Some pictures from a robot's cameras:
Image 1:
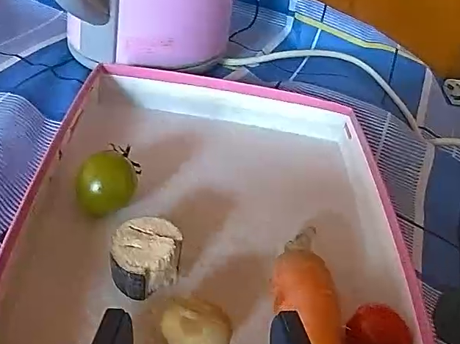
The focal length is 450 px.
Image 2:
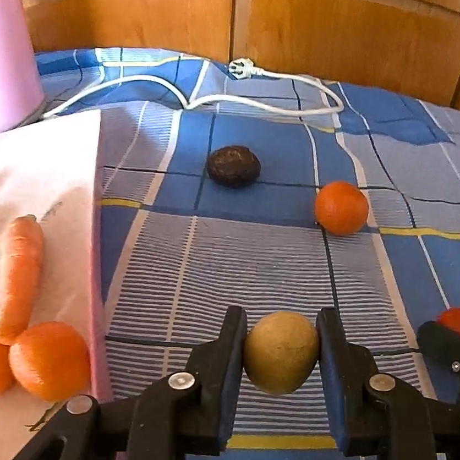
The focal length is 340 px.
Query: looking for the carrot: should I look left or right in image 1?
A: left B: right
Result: B
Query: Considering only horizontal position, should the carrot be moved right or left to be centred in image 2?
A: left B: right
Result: B
